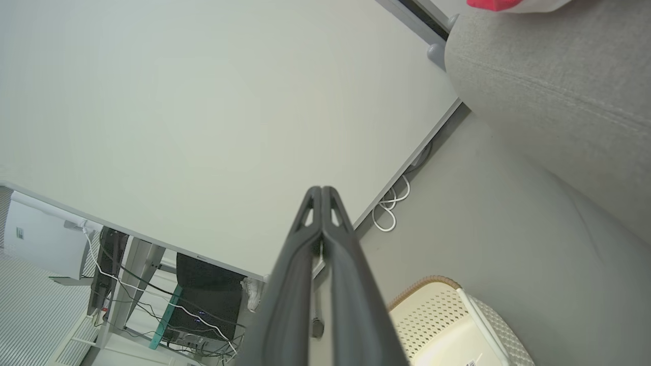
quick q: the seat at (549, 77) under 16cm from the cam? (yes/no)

no

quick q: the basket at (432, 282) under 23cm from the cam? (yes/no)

no

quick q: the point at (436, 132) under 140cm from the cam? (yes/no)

yes

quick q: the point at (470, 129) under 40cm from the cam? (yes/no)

no

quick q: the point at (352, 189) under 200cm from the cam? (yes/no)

yes

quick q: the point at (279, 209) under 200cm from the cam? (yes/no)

yes

